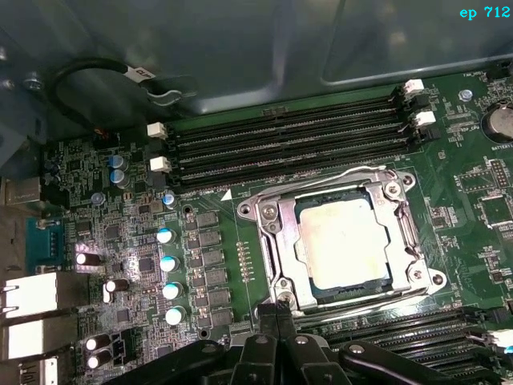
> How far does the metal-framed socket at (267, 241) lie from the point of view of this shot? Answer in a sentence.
The metal-framed socket at (267, 241) has a depth from the camera of 6.7 in.
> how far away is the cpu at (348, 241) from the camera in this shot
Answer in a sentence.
The z-distance from the camera to the cpu at (348, 241) is 6.5 in.
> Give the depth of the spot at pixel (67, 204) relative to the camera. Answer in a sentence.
The scene depth at the spot at pixel (67, 204) is 7.1 in.
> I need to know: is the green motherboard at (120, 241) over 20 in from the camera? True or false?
False.
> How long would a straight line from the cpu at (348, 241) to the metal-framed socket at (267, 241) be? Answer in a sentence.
In the real scene, the cpu at (348, 241) and the metal-framed socket at (267, 241) are separated by 1.7 in, point to point.
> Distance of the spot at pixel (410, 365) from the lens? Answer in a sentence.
The spot at pixel (410, 365) is at a depth of 3.6 in.
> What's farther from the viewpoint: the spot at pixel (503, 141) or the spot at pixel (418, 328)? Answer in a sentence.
Of the pair the spot at pixel (503, 141) and the spot at pixel (418, 328), the one farther out is the spot at pixel (503, 141).
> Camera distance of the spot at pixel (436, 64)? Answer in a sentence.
Relative to the camera, the spot at pixel (436, 64) sits at a depth of 7.5 in.
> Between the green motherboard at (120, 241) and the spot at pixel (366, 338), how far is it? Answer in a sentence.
The distance separating the spot at pixel (366, 338) and the green motherboard at (120, 241) is roughly 5.5 in.
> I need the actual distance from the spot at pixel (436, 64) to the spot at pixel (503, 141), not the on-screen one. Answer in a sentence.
The direct distance between the spot at pixel (436, 64) and the spot at pixel (503, 141) works out to 2.4 in.
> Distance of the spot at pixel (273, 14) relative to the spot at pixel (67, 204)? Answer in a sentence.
The distance from the spot at pixel (67, 204) to the spot at pixel (273, 14) is 5.8 in.
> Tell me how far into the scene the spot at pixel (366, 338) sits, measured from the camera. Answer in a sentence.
From the lens, the spot at pixel (366, 338) is about 6.3 in away.
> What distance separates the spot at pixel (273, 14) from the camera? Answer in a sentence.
The range from the camera to the spot at pixel (273, 14) is 5.3 in.
